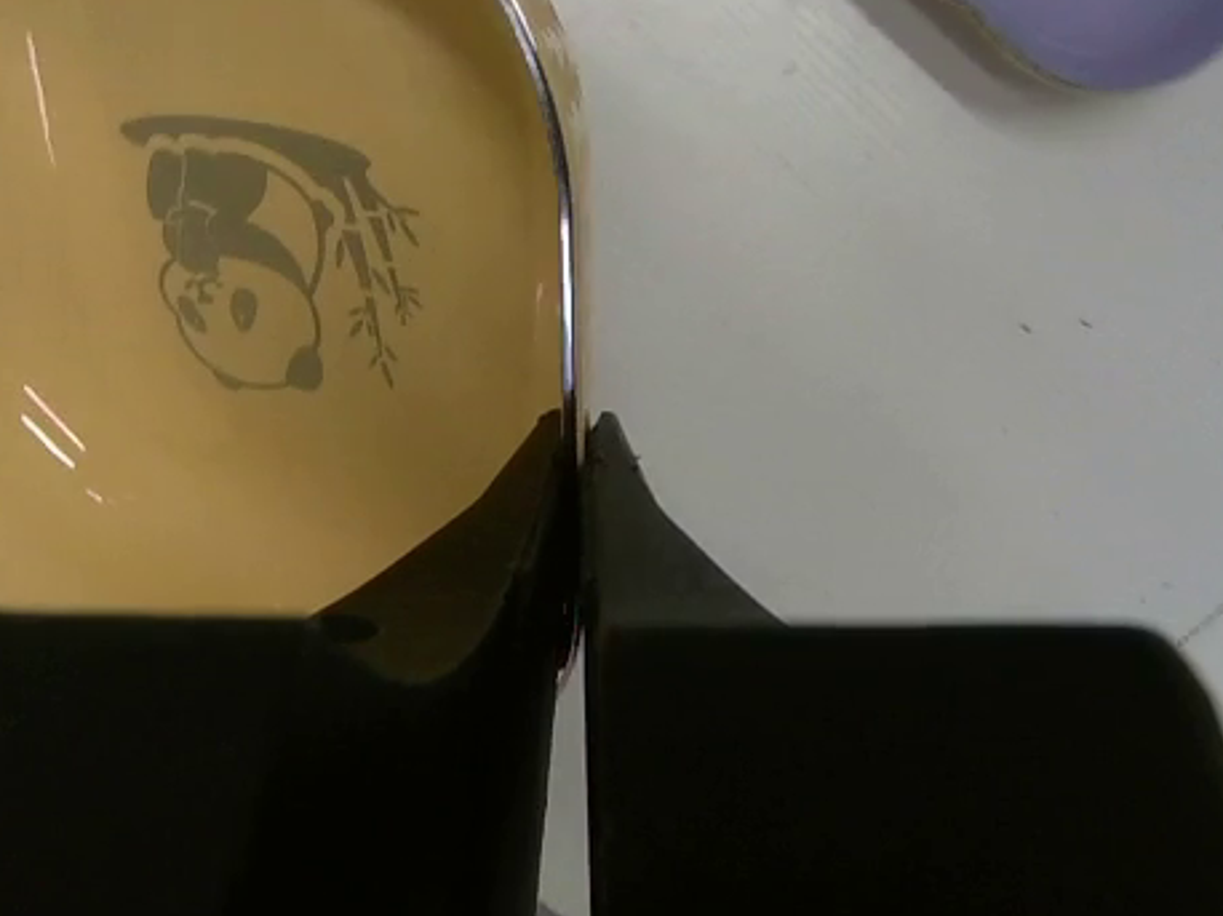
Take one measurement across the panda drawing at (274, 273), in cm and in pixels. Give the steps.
True size ≈ 4.6 cm
Edge pixels: (268, 127), (280, 389)
Size in pixels = √((280 - 268)² + (389 - 127)²) = 262 px
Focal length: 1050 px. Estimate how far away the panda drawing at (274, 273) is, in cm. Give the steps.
Distance from the camera = focal length × true size / size in pixels = 1050 × 4.6 / 262 = 18.4 cm
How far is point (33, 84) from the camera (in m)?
0.18
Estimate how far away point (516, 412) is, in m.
0.17
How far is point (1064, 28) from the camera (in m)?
0.34
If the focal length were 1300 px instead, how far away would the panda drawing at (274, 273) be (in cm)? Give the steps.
Distance from the camera = focal length × true size / size in pixels = 1300 × 4.6 / 262 = 22.8 cm
